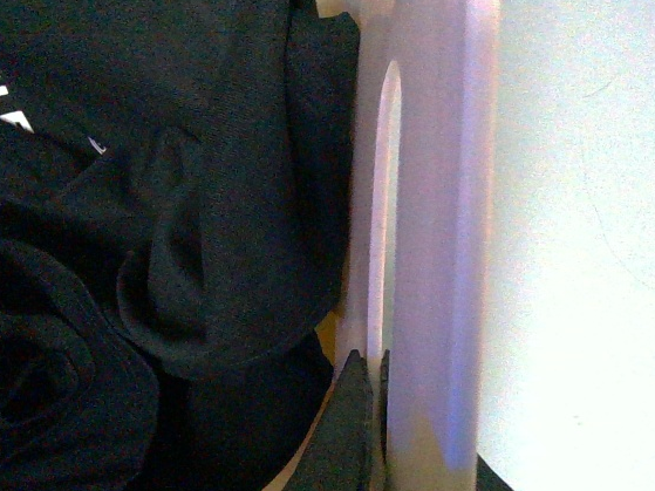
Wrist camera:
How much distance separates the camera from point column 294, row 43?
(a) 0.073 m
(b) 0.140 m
b
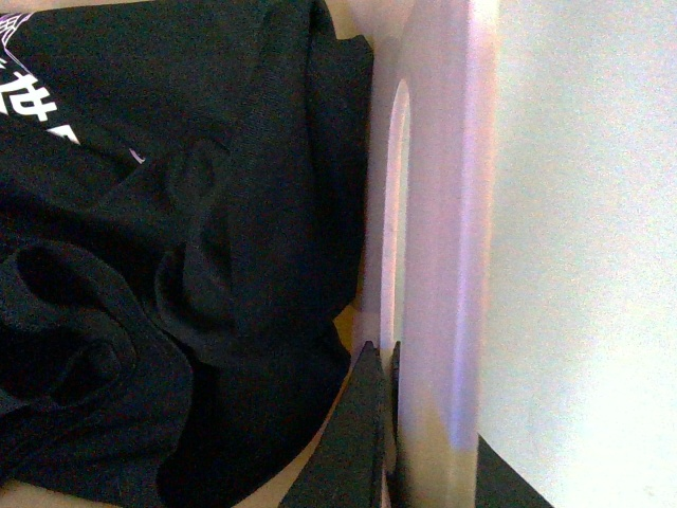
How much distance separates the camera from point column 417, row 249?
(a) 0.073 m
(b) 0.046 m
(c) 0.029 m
a
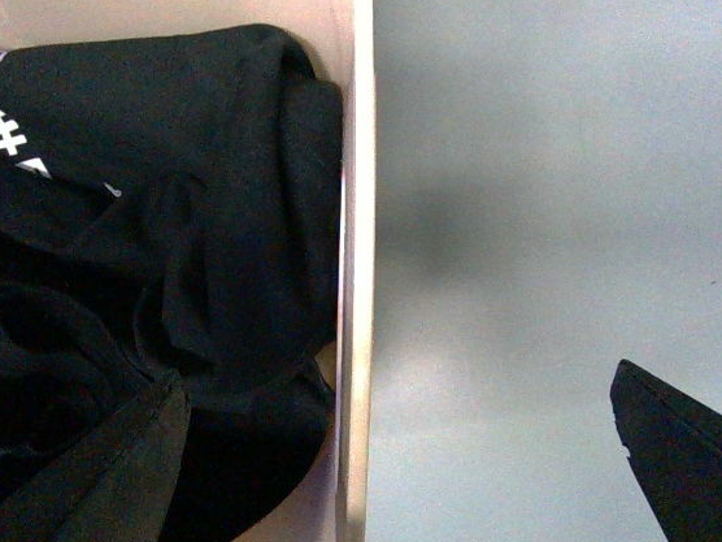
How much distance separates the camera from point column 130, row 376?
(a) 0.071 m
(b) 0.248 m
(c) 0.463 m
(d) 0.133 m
b
